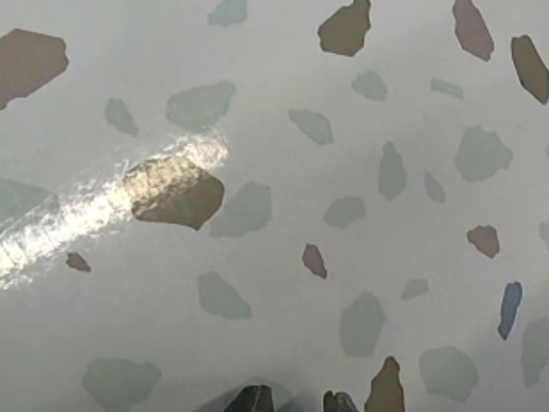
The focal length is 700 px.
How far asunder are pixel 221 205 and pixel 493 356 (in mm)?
83

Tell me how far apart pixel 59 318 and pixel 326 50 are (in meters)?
0.09

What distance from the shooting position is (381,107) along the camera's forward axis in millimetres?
177

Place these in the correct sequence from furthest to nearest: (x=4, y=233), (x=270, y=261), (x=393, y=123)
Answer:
(x=393, y=123), (x=270, y=261), (x=4, y=233)

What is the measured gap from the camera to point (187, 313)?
0.15 meters

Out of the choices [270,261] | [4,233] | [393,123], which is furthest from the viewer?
[393,123]

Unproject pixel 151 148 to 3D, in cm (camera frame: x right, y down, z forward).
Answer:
(-2.6, -1.2, 15.2)

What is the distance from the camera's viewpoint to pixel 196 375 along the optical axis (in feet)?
0.48

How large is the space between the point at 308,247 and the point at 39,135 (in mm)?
62

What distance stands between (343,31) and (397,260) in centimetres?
5.8

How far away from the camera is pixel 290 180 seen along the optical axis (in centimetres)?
16.3

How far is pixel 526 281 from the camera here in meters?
0.19

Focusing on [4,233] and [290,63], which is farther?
[290,63]

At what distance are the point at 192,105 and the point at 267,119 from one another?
1.8 centimetres

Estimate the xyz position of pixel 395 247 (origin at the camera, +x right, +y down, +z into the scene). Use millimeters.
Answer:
(30, 11, 171)

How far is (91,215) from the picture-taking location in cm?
14.4

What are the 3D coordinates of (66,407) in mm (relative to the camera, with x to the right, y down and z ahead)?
(-41, 39, 135)

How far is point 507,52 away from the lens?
19.7cm

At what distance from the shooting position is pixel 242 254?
6.11 inches

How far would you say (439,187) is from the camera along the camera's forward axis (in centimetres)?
18.0

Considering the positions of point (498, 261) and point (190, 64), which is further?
point (498, 261)

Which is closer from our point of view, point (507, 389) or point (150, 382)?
point (150, 382)

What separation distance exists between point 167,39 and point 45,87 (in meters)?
0.03
